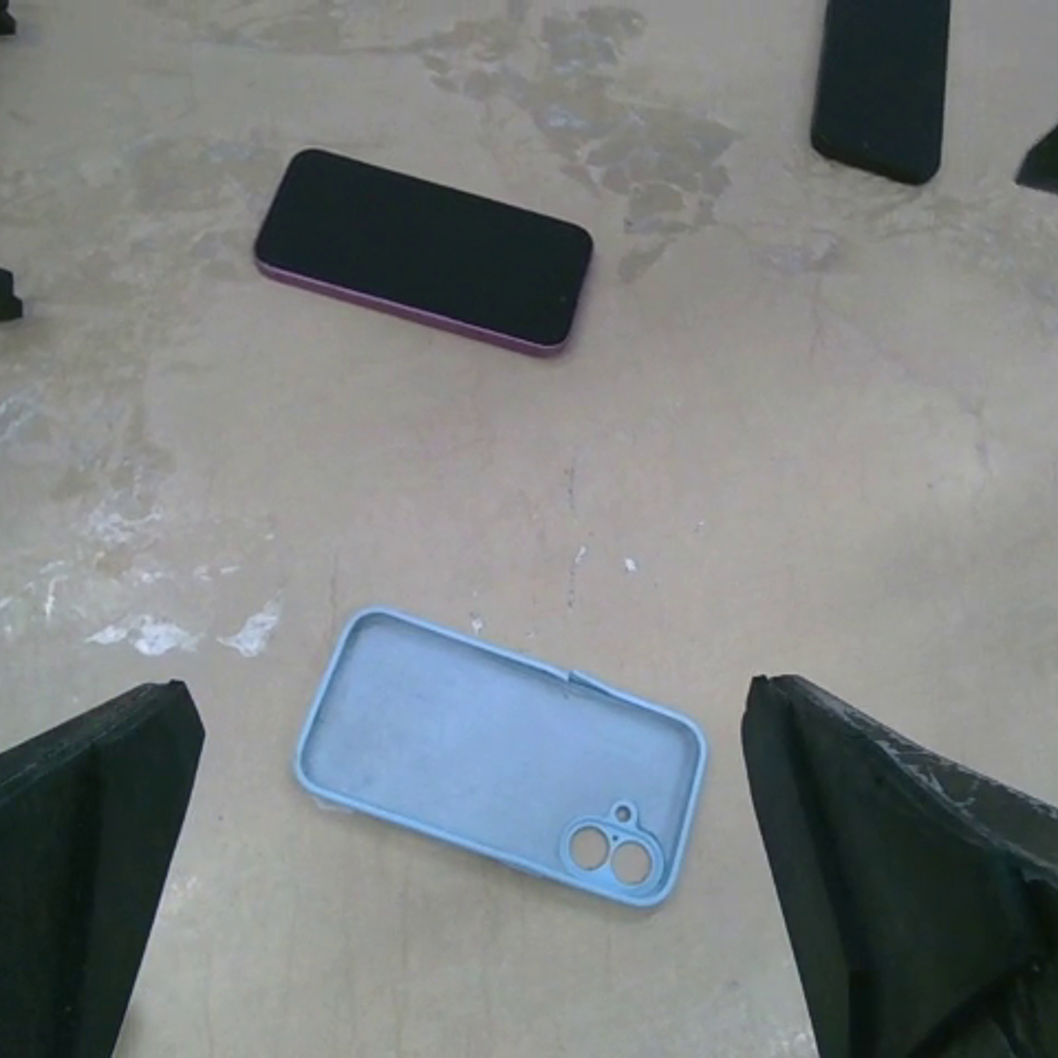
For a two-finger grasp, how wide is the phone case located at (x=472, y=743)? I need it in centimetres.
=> 7.5cm
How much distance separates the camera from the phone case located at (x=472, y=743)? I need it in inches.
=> 14.5in
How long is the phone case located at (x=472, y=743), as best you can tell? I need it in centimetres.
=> 15.3cm
